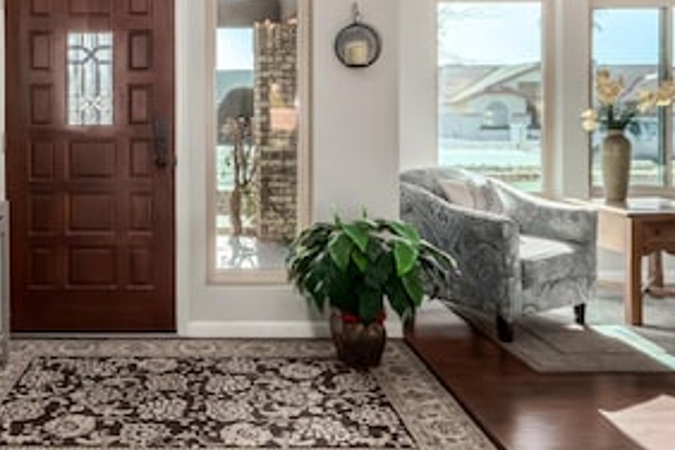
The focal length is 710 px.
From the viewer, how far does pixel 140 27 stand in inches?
142

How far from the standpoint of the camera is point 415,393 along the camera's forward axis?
3.40 meters

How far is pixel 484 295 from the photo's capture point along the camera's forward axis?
14.0ft

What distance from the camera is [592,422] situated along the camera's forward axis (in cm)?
328

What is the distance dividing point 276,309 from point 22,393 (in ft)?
4.77

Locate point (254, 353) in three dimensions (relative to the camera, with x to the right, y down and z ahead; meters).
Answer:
(-0.44, 0.63, 3.71)

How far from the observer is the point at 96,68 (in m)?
3.60

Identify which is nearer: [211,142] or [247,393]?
[247,393]

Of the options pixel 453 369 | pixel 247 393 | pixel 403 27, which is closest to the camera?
pixel 247 393

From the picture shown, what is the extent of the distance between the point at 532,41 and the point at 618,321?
6.90ft

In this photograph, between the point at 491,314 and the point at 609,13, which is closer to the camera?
the point at 491,314

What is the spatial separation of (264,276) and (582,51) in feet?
10.3

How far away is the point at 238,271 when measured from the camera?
399 cm

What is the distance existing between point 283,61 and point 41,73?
1.33 m

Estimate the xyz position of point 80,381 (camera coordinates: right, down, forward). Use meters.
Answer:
(-1.16, 0.71, 3.19)

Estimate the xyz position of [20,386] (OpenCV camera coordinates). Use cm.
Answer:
(-140, 72, 308)

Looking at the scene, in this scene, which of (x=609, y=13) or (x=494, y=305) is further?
(x=609, y=13)

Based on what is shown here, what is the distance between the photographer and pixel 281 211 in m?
4.02

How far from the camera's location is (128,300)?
12.6ft

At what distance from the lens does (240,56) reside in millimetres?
3853

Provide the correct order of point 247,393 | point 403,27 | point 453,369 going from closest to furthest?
point 247,393 < point 453,369 < point 403,27

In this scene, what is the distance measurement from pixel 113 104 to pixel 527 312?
249 cm

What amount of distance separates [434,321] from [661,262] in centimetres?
172
